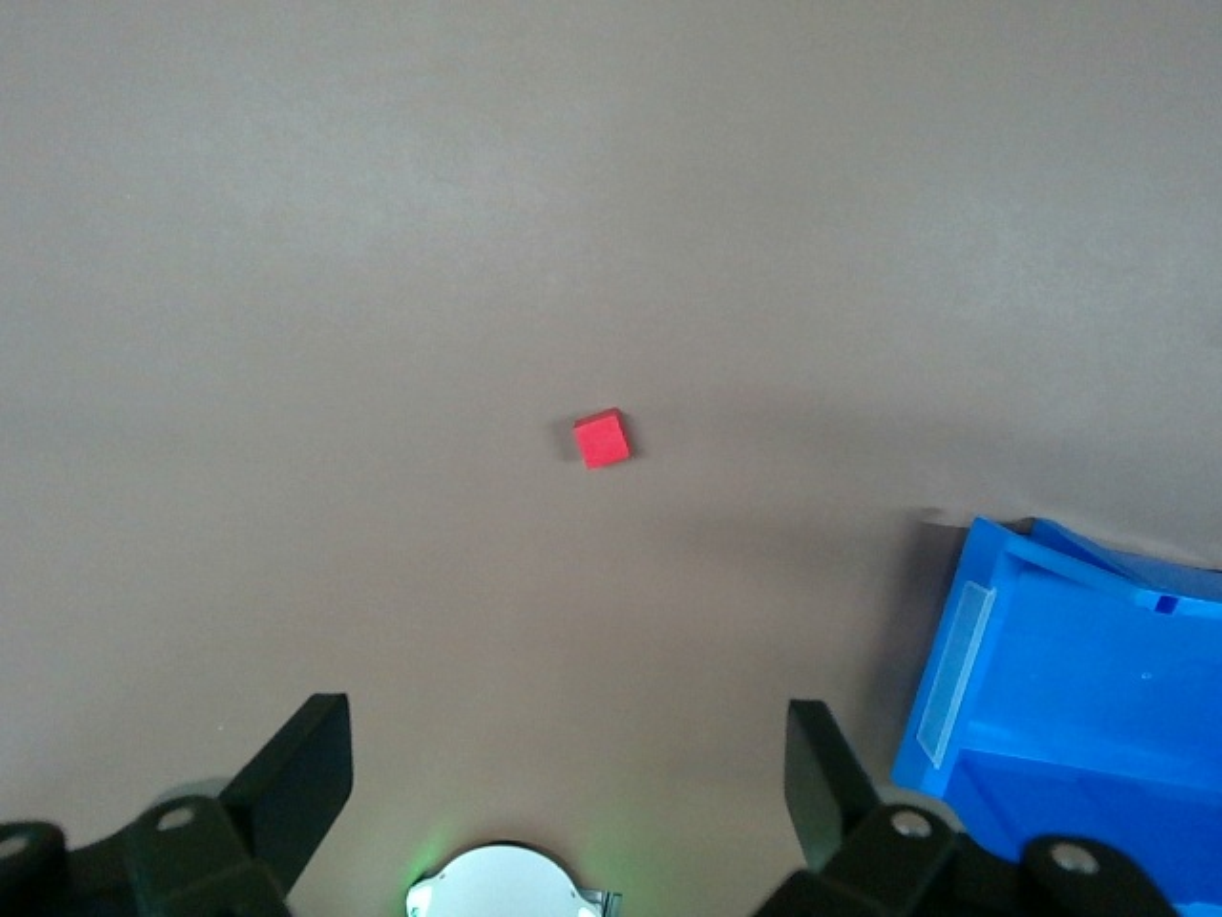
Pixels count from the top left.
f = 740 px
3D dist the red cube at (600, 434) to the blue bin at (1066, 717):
18.6 in
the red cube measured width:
1.5 in
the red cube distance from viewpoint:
22.8 in
